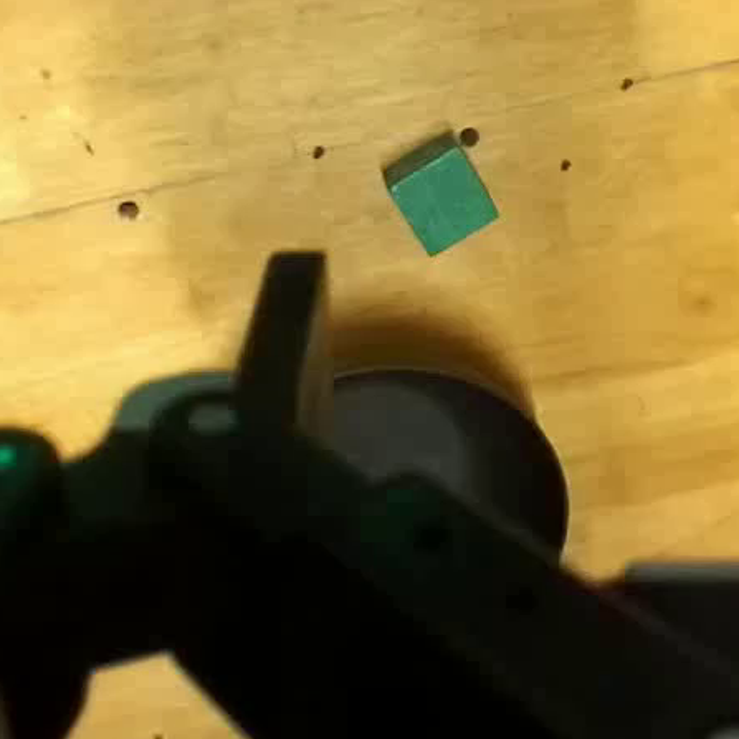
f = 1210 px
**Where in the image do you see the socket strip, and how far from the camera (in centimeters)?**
I don't see a socket strip.

